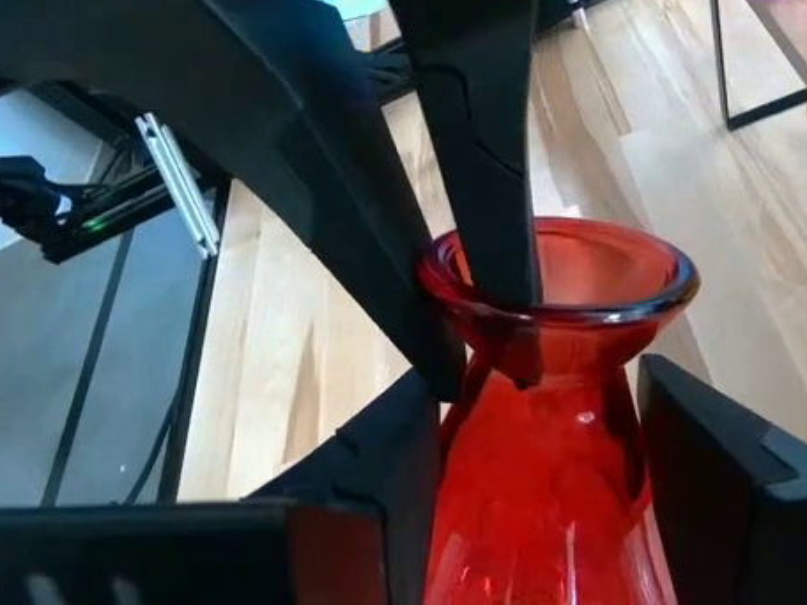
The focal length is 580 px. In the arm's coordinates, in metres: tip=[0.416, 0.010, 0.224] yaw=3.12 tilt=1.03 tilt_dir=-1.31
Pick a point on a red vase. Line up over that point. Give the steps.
Red vase: pixel (551, 483)
Going straight down, the gripper lands at: (537, 386)
Gap right in the picture ≈ 0.003 m
Gap up in the picture ≈ -0.020 m
Picture right, in the arm's axes = (cos(yaw), sin(yaw)) = (cos(3.12), sin(3.12)) = (-1.000, 0.022)
Picture up, in the arm's axes = (-sin(yaw), cos(yaw)) = (-0.022, -1.000)
Move = gap right × picture right + gap up × picture up = 0.003 × (-1.000, 0.022) + (-0.020) × (-0.022, -1.000) = (-0.003, 0.020) m
Target = tip + move = (0.416, 0.010) + (-0.003, 0.020) = (0.413, 0.030) m
Distance to move = √((-0.003)² + 0.020²) = 0.02022 m
Lined up to begin with (within 0.02 m)? 0.02022 ≥ 0.02, so no
